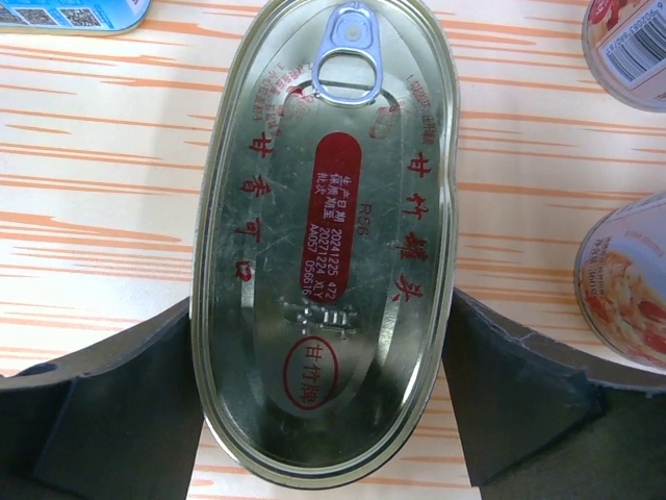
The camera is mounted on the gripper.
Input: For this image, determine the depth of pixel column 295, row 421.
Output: 10.7 cm or so.
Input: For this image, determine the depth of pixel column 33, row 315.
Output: 14.5 cm or so.
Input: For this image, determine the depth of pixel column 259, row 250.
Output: 11.0 cm or so.
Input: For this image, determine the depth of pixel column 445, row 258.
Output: 11.2 cm or so.
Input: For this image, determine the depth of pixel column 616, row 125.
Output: 16.5 cm or so.
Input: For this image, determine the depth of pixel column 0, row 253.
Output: 14.7 cm or so.
